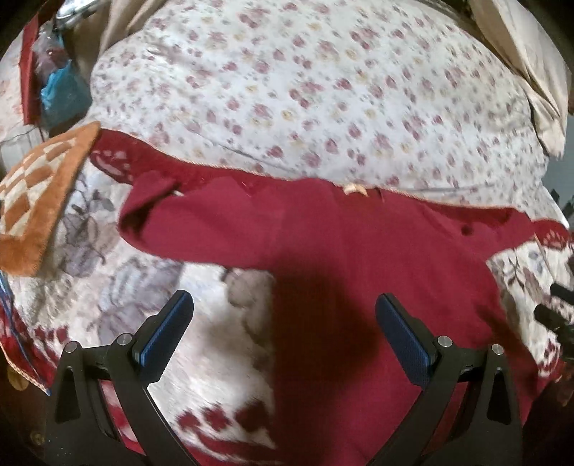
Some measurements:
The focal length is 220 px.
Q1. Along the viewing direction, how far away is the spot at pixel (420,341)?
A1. 66 mm.

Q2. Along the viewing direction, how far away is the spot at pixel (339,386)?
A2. 152 mm.

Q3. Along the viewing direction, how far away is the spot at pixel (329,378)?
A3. 156 mm.

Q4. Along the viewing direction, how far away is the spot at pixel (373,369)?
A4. 162 mm.

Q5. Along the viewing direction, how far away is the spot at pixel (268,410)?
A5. 145 mm.

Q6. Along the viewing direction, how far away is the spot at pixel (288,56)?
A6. 356 mm.

